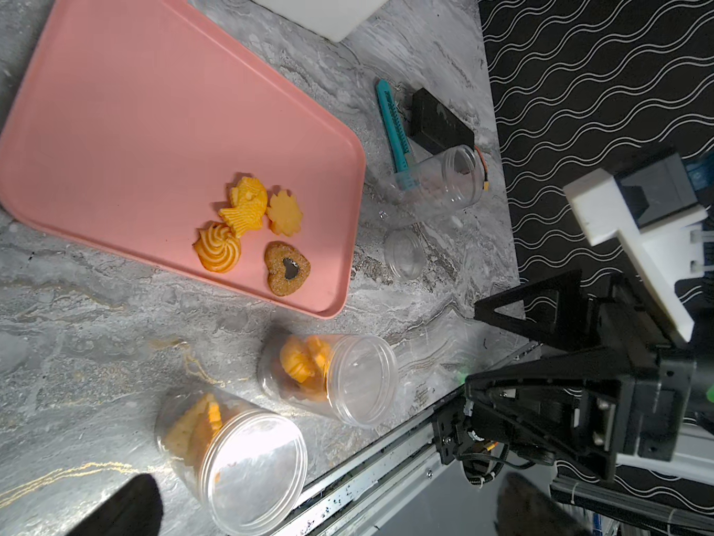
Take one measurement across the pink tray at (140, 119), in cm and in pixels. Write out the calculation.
Real span: about 21.7 cm
Opposite edges: (157, 265), (230, 35)
Span in pixels = sqrt((230 - 157)^2 + (265 - 35)^2) = 241 px
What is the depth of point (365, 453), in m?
0.414
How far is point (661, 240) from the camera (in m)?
0.178
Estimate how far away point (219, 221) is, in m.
0.319
